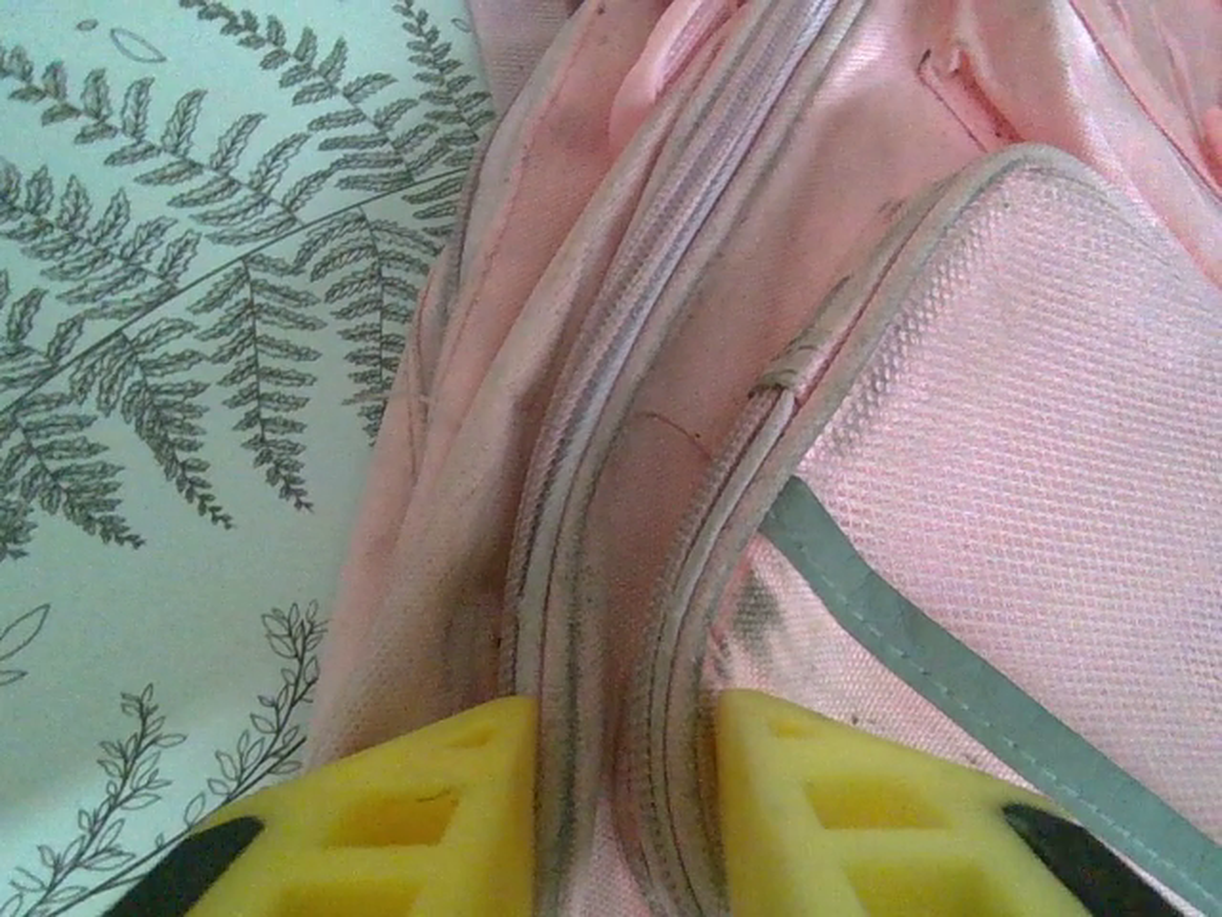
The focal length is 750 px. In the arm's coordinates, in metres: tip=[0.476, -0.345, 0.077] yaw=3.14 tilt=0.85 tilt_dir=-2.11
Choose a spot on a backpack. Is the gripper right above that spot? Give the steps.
Backpack: pixel (808, 386)
Spot straight below the gripper: (596, 725)
Error right in the image ≈ 0.027 m
Error up in the image ≈ 0.048 m
Image right, in the arm's axes = (cos(yaw), sin(yaw)) = (cos(3.14), sin(3.14)) = (-1.000, 0.002)
Image up, in the arm's axes = (-sin(yaw), cos(yaw)) = (-0.002, -1.000)
Move = error right × image right + error up × image up = 0.027 × (-1.000, 0.002) + 0.048 × (-0.002, -1.000) = (-0.027, -0.048) m
New position = tip + move = (0.476, -0.345) + (-0.027, -0.048) = (0.449, -0.393) m
Length of the move = √((-0.027)² + (-0.048)²) = 0.055 m
Lined up (within 0.02 m)? 0.055 ≥ 0.02, so no
